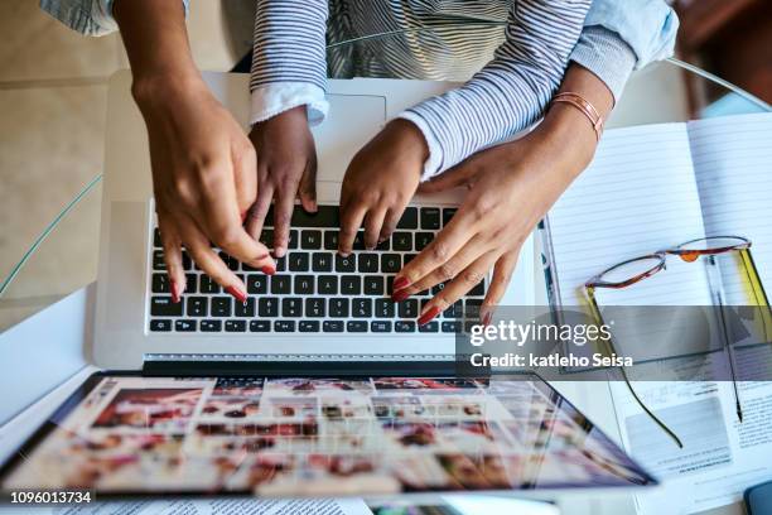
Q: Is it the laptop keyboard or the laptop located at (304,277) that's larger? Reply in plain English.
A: It'd be the laptop.
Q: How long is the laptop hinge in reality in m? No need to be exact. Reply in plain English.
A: Somewhere around 0.28 m.
